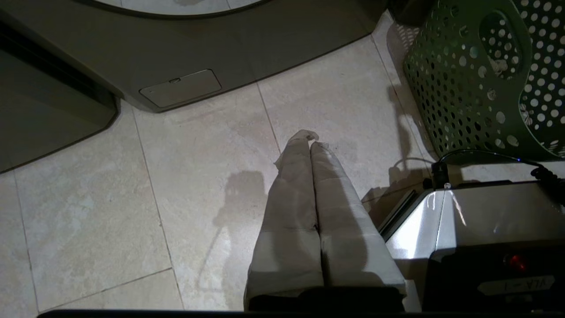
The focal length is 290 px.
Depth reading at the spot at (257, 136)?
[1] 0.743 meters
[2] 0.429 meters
1

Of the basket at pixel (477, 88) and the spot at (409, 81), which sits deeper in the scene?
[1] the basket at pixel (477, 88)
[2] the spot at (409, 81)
2

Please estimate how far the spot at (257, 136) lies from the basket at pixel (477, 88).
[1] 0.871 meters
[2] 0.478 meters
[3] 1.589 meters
2

